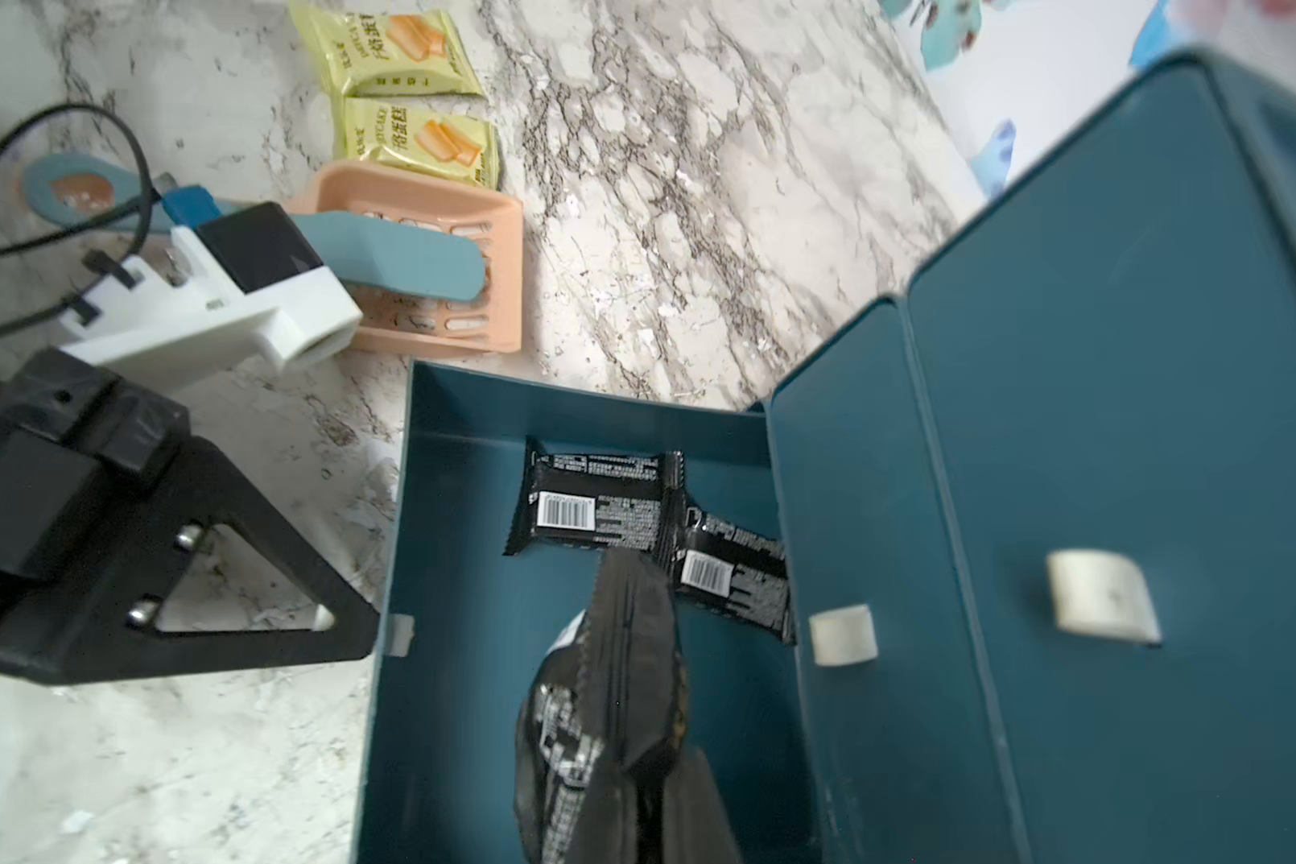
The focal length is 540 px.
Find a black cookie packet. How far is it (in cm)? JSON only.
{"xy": [590, 498], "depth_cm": 25.8}
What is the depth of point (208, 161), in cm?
25.9
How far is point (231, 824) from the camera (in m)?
0.193
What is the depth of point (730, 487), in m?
0.296
